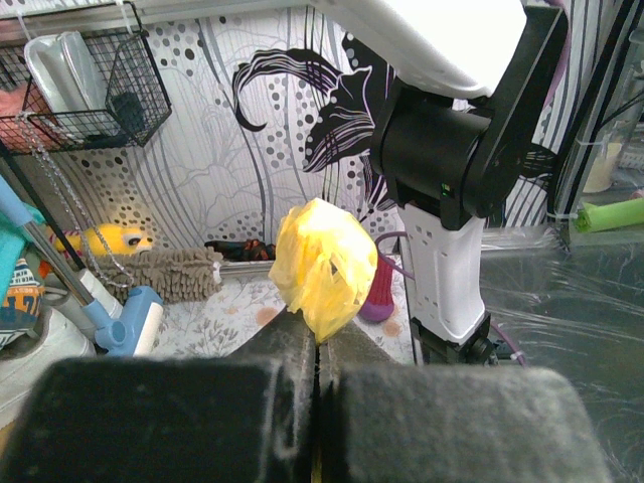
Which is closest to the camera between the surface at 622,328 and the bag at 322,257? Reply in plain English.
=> From the camera's viewpoint, the closer of the surface at 622,328 and the bag at 322,257 is the bag at 322,257.
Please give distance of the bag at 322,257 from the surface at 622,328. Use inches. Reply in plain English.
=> Between the bag at 322,257 and the surface at 622,328, the distance is 26.3 in.
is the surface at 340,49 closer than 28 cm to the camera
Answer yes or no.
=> no
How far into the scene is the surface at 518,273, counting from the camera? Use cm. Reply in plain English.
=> The estimated depth of the surface at 518,273 from the camera is 68.6 cm.
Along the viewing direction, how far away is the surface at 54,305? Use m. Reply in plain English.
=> The surface at 54,305 has a depth from the camera of 0.540 m.
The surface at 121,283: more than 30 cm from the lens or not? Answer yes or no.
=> yes
